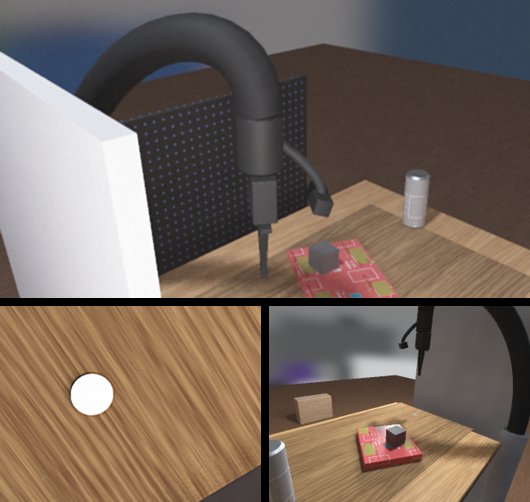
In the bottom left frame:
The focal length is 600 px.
What's the z-distance of the coin at (91, 394) from the camera? No need to be exact. Don't use digits.
Answer: Thirty-one centimetres
What's the camera's distance to the point at (255, 500)? No need to be exact. Don't use digits.
Answer: Fifty-nine centimetres
How far is the point at (39, 360) from me, looking through this camera? No need to be exact. Don't use digits.
Answer: Thirty centimetres
Using depth, how far is the point at (29, 316) from the coin at (91, 394)? No need to be exact. Don't use digits.
Answer: Five centimetres
Could you estimate how far the point at (144, 358) is from the camera? No need to be exact. Don't use digits.
Answer: Thirty-one centimetres
How far is the point at (62, 363) from where the picture was taken? No need to be exact. Don't use digits.
Answer: Thirty centimetres
distance from camera to the point at (29, 316)? No need to be exact. Don't use digits.
Answer: Thirty centimetres
